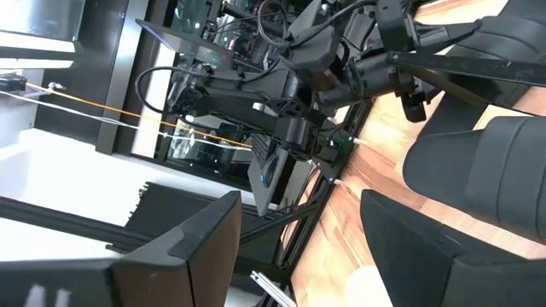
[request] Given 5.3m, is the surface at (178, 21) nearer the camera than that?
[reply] yes
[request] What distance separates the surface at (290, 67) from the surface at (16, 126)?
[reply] 3.97m
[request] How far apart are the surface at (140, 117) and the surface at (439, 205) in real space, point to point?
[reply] 3.63m
